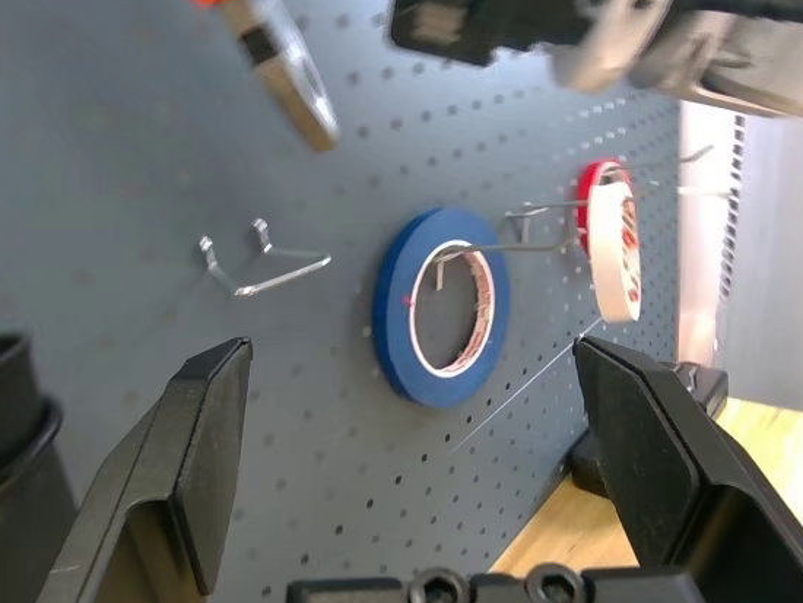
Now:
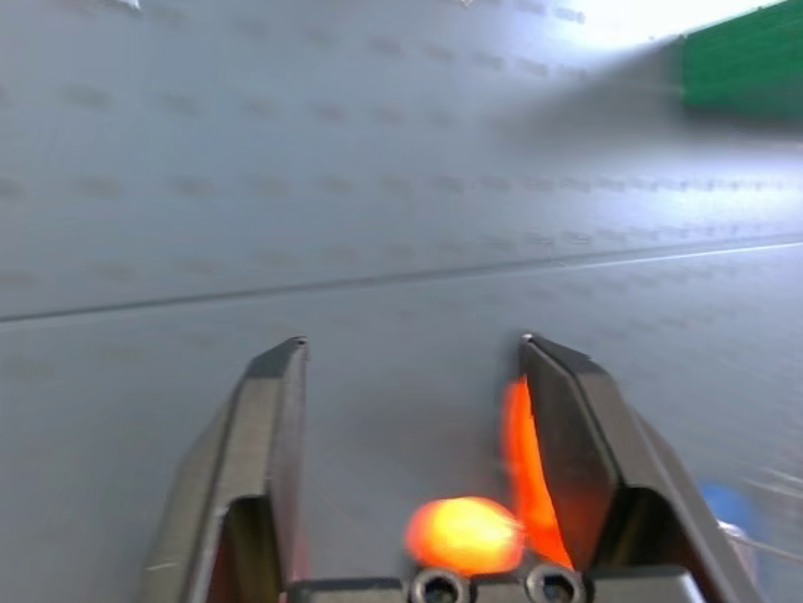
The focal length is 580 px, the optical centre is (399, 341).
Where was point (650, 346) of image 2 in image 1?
[341, 36]
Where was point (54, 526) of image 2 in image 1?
out of view
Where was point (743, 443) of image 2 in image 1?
[466, 150]
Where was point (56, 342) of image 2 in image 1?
out of view
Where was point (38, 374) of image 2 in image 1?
out of view
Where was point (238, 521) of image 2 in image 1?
on the gripper
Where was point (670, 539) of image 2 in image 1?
on the gripper
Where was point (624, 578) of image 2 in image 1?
on the gripper
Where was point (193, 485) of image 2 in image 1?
on the gripper
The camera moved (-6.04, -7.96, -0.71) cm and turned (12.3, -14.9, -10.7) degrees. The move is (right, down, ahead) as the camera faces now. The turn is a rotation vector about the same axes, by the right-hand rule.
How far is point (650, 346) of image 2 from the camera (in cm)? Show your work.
Match in image 1: (341, 36)
Lens distortion: small
Without the rotation = (341, 36) rotated by (-12.3, 14.9, 10.7) degrees = (534, 185)
Shift in y = 185 − 346 = -161 px
Pixels from centre = 185 − 341 = -156 px
Depth = (focal length × move down − pixels from centre × move ahead) / shift = (580 × (-7.96) − (-156) × (-0.71)) / (-161) = (-4616.8 − 110.76) / (-161) = -4727.56 / (-161) = 29.4 cm
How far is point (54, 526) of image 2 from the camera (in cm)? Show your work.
Match in image 1: out of view, so can't triangulate
Estimated depth ≈ 18.7 cm
